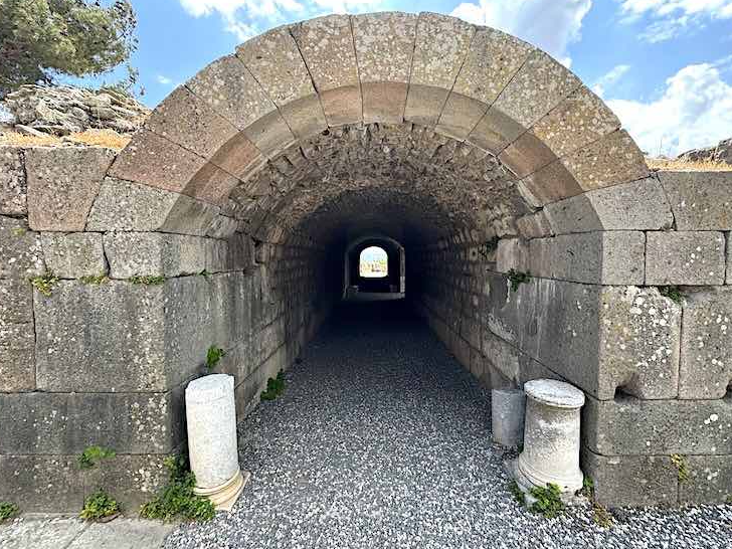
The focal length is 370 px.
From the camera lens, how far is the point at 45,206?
2757 millimetres

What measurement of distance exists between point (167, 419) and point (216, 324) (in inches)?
40.9

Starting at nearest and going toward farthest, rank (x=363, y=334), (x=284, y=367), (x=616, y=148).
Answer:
(x=616, y=148), (x=284, y=367), (x=363, y=334)

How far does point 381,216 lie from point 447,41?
6411 millimetres

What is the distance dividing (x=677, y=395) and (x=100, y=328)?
451 cm

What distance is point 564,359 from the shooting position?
323cm

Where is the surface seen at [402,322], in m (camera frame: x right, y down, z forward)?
(1.09, 1.39, 10.68)

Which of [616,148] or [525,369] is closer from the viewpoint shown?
[616,148]

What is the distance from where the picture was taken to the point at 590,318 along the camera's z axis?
2.91 meters

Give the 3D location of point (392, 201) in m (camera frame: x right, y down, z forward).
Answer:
(0.52, -1.41, 7.04)

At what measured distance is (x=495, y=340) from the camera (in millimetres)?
4924

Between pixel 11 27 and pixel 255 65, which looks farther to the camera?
pixel 11 27

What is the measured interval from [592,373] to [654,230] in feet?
3.96

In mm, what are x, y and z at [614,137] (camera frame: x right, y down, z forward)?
(1882, -1038, 2713)

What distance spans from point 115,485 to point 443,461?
9.20 feet

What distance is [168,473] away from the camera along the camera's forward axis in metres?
2.92

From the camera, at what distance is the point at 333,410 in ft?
15.5

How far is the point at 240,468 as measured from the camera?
11.5 feet

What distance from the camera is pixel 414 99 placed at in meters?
2.97

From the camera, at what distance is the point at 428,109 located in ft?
10.1

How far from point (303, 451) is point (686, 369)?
3.45 meters

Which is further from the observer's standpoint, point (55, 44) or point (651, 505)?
point (55, 44)

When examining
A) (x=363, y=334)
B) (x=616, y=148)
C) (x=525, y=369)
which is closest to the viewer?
(x=616, y=148)
